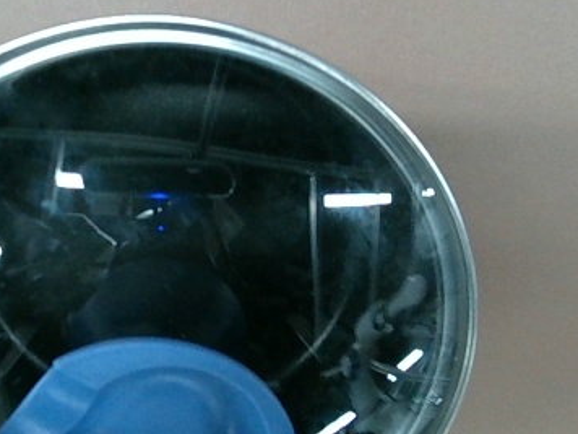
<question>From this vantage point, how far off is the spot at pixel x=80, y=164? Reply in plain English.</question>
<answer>The camera sees the spot at pixel x=80, y=164 at a depth of 6.1 inches.</answer>
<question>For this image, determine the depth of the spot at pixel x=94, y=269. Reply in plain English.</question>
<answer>Along the camera's viewing axis, the spot at pixel x=94, y=269 is 6.3 inches out.</answer>
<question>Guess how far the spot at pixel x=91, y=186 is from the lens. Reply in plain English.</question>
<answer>The camera is separated from the spot at pixel x=91, y=186 by 6.1 inches.</answer>
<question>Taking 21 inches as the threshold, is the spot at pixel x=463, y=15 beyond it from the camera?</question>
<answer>No.</answer>
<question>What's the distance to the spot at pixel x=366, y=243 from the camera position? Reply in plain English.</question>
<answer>Along the camera's viewing axis, the spot at pixel x=366, y=243 is 6.8 inches out.</answer>
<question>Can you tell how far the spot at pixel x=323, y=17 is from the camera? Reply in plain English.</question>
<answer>From the lens, the spot at pixel x=323, y=17 is about 9.0 inches away.</answer>
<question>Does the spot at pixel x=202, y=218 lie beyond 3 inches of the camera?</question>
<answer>Yes.</answer>
